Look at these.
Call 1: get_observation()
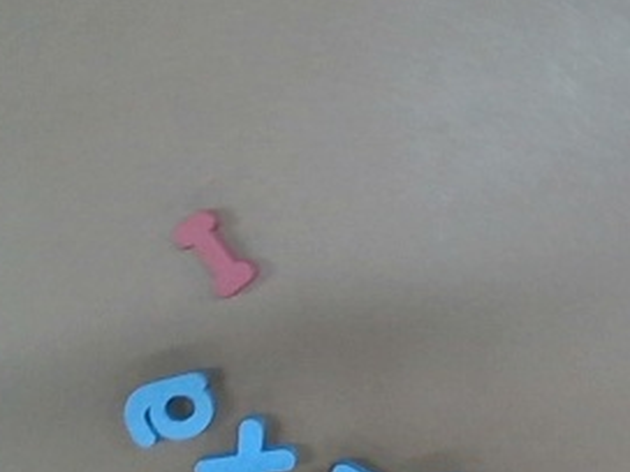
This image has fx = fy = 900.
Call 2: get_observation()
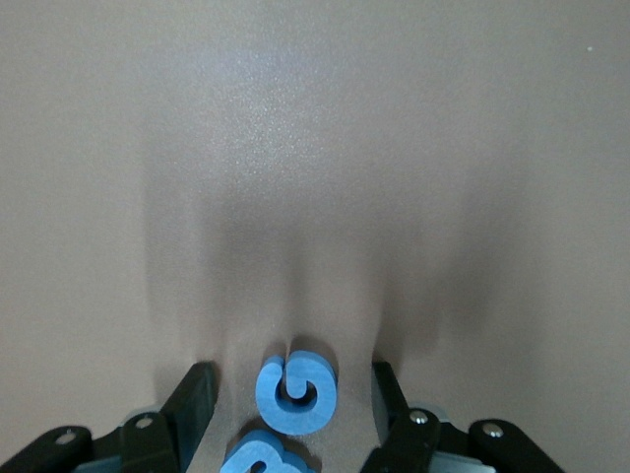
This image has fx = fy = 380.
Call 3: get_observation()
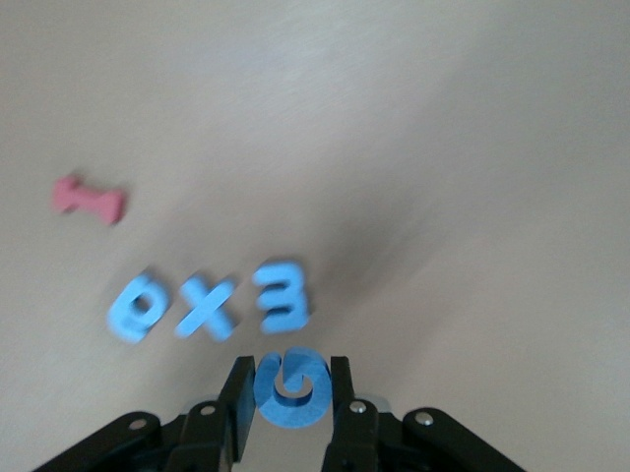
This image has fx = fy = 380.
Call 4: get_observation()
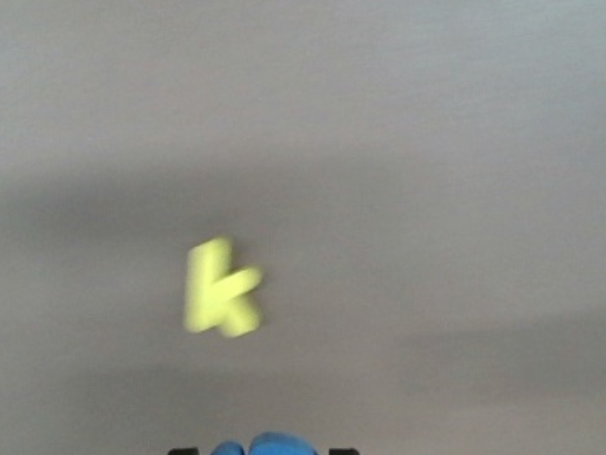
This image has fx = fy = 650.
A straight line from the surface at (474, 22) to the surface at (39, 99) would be 15.7 centimeters long.
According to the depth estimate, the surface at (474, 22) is 22.3 centimeters from the camera.
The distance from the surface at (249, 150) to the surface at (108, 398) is 11.5 centimeters.
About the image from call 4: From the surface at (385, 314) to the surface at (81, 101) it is 13.6 centimeters.
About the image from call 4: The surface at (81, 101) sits 23.6 centimeters from the camera.
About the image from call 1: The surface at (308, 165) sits 34.1 centimeters from the camera.
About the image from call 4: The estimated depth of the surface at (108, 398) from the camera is 25.9 centimeters.
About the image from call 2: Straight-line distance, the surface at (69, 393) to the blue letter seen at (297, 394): 9.5 centimeters.
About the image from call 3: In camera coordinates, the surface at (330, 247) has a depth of 20.6 centimeters.
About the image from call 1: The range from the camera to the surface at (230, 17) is 34.3 centimeters.
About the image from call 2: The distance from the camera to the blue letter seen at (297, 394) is 14.6 centimeters.
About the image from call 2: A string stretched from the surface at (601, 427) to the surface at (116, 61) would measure 23.6 centimeters.
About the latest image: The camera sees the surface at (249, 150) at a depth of 23.6 centimeters.
